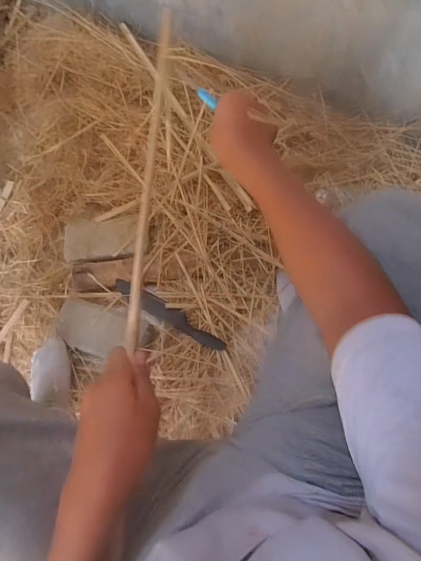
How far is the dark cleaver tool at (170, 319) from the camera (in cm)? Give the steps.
Edge pixels: (115, 285), (225, 346)
Real span across the view ~ 29.0 cm
Span in pixels = sqrt((225 - 115)**2 + (346 - 285)**2) = 126 px
Focal length ~ 360 px
Depth = focal length * real span / span in pixels = 360 * 29.0 / 126 = 82.9 cm
